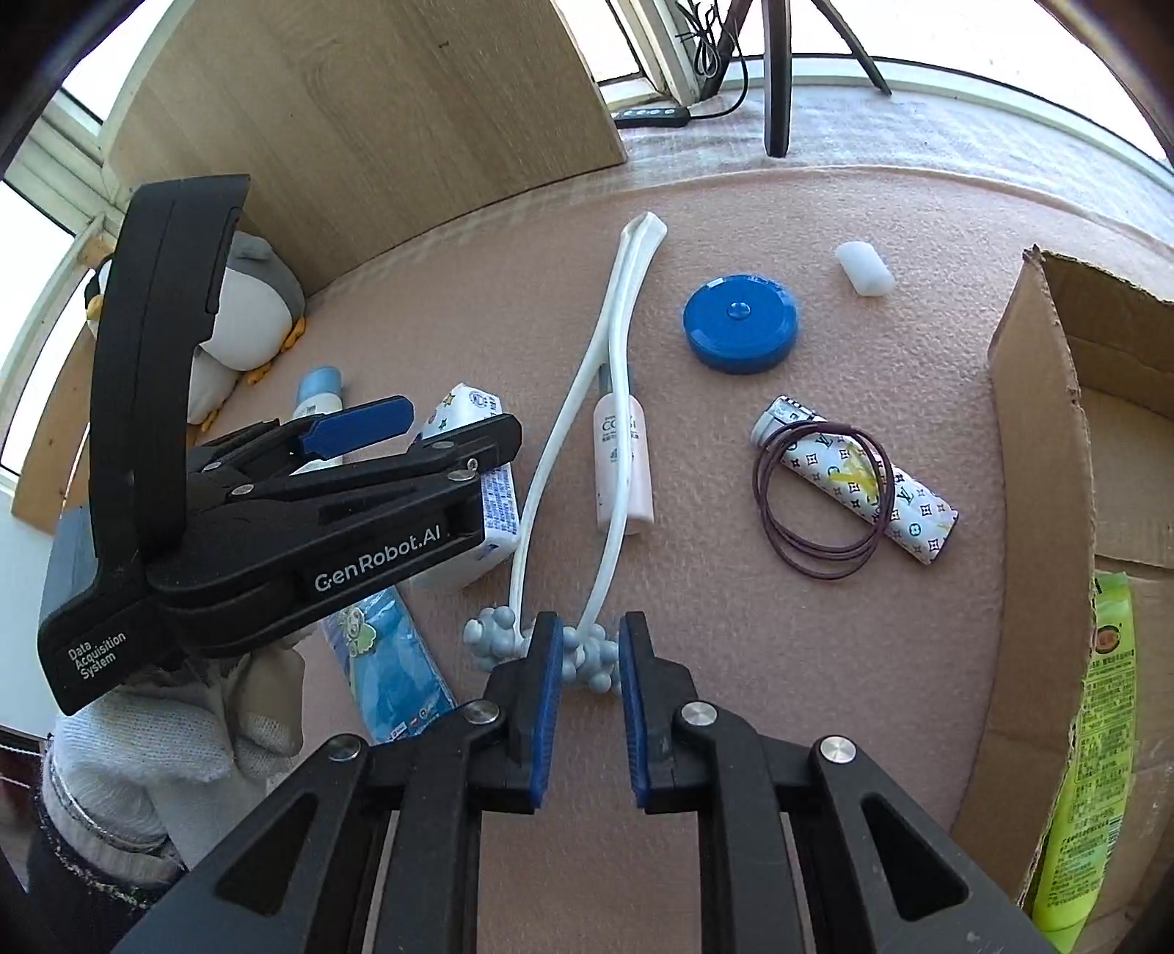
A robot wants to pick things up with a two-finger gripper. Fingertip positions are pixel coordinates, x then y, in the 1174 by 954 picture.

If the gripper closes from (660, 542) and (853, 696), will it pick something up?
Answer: No

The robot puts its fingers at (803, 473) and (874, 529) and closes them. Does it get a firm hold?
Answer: No

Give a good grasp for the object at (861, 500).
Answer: [[759, 404], [906, 591]]

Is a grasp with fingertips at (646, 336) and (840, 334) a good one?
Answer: Yes

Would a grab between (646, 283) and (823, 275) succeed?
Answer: No

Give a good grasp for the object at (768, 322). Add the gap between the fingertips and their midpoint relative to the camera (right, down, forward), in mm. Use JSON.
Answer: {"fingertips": [[665, 338], [820, 318]], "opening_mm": 71, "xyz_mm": [67, -80, 179]}

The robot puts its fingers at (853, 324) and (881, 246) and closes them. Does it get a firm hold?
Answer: No

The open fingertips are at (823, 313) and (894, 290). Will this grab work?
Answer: No

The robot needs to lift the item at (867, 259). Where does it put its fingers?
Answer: [[825, 278], [900, 268]]

